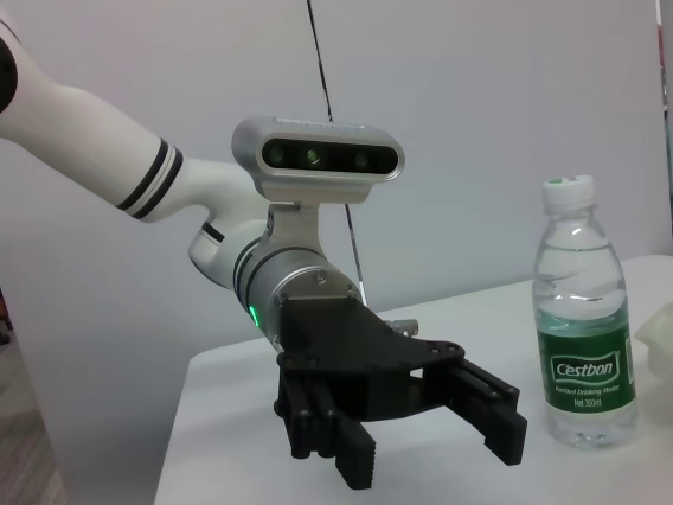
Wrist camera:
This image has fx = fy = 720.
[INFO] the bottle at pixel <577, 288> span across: 2.2 in.
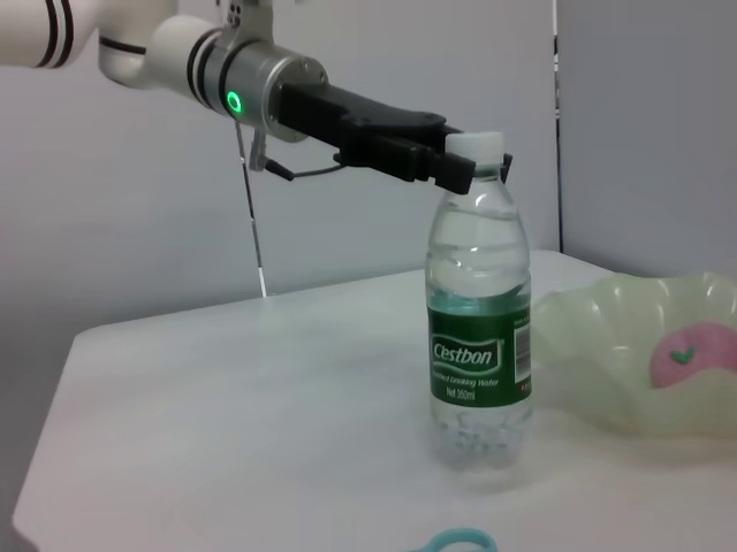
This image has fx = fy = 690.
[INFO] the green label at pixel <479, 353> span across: 2.3 in.
